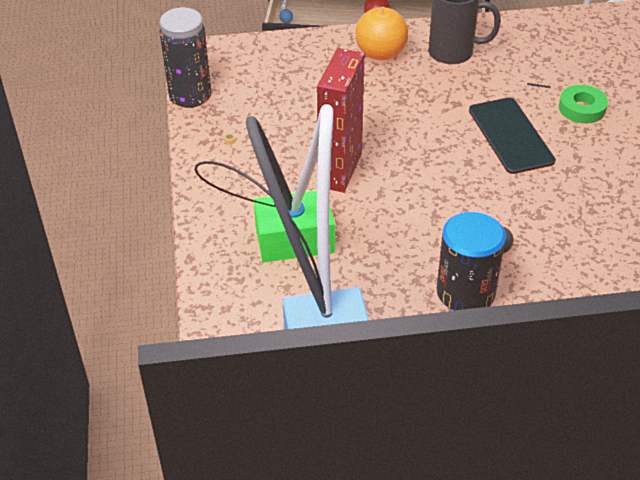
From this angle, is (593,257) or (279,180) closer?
(279,180)

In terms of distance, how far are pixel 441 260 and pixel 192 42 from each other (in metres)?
0.50

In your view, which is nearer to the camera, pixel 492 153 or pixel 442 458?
pixel 442 458

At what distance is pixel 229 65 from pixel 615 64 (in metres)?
0.60

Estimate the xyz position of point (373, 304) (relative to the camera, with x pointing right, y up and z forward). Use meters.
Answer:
(0.066, -0.080, 1.272)

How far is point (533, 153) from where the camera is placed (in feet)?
4.76

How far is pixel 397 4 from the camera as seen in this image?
2994 mm

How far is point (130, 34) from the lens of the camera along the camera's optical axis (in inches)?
127.71

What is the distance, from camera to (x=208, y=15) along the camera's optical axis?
3.31m

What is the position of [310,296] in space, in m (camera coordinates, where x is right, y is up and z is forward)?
(-0.010, -0.061, 1.110)

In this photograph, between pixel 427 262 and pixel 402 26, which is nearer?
pixel 427 262

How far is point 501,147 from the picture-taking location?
4.794 feet

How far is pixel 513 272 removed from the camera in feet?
4.29

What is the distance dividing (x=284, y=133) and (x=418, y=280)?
33.8cm

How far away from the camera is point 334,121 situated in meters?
1.32

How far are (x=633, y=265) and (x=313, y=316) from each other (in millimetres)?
467

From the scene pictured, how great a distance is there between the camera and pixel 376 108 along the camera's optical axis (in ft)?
5.04
